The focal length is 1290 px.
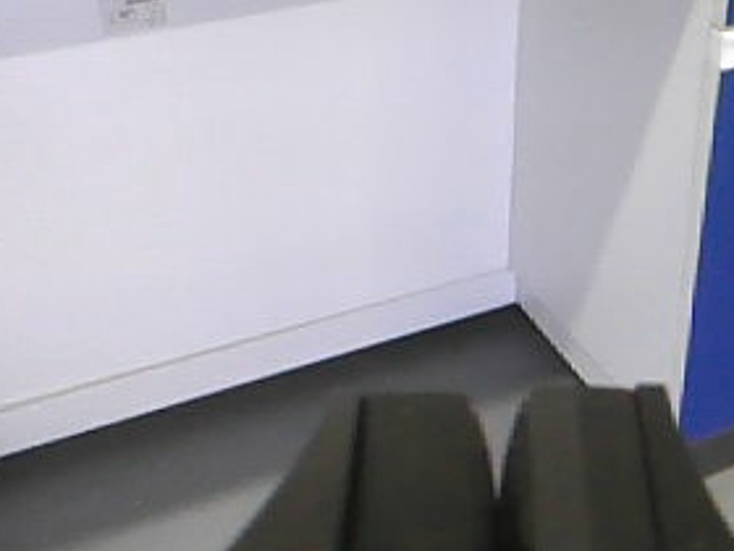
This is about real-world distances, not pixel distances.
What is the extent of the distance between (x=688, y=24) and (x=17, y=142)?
621mm

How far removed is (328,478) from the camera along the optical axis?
4.19 inches

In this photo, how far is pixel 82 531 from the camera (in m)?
1.361

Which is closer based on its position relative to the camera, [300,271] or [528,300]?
[300,271]

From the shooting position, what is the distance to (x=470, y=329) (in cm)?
159.0

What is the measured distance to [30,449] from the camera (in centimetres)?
145.2

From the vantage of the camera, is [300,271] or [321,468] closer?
[321,468]

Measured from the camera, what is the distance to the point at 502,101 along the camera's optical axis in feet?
4.644

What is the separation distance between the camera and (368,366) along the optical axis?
1.543 meters

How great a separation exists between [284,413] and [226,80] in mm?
407

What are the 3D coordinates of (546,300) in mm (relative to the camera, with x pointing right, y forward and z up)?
(206, 1488, -29)

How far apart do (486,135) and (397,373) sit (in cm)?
30.6

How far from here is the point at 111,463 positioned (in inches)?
56.62

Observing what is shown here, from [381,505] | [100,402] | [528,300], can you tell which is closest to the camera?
[381,505]

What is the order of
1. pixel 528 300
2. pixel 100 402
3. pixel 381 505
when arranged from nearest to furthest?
pixel 381 505, pixel 100 402, pixel 528 300

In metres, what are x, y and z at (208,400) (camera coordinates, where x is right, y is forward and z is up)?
(-0.176, 1.510, -0.138)

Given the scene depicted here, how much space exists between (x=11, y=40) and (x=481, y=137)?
1.680ft

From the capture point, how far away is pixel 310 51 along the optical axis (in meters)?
1.291

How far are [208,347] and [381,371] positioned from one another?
21.4 cm

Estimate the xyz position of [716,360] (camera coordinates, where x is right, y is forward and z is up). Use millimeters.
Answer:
(339, 1246, -84)

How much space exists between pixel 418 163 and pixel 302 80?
0.182 metres

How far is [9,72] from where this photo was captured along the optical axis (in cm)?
118.9
